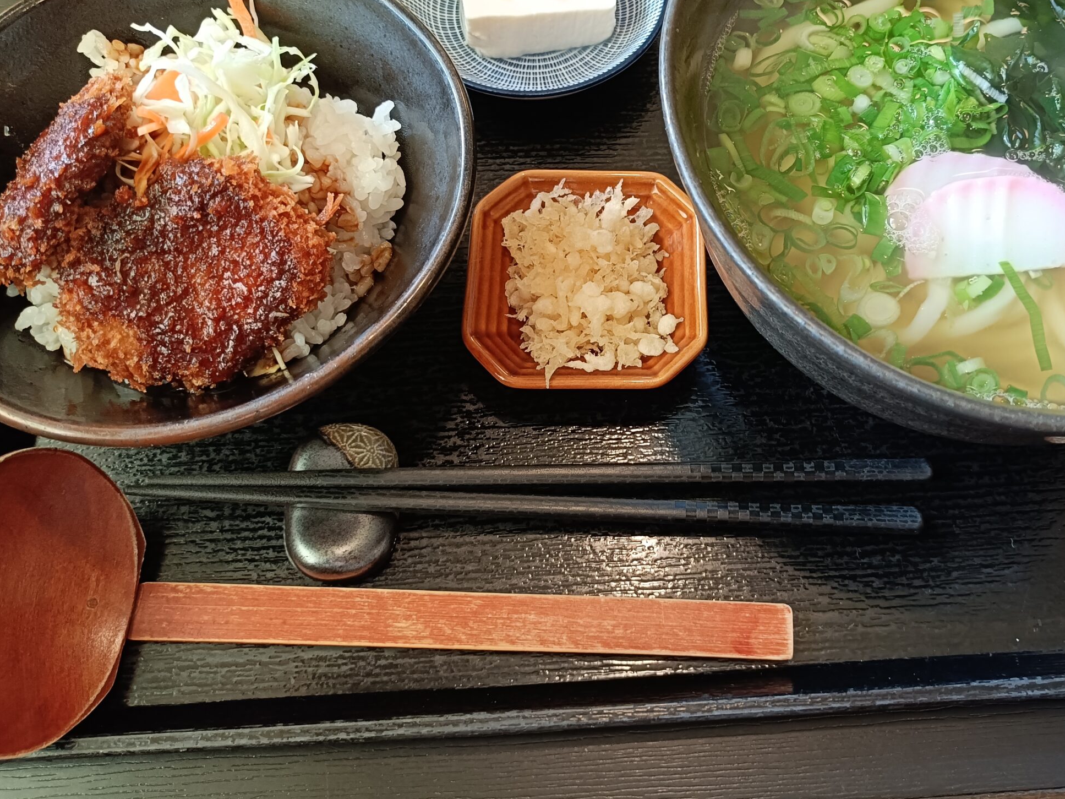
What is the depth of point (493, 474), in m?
0.294
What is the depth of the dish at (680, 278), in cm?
32.2
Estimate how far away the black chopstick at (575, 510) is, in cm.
29.4
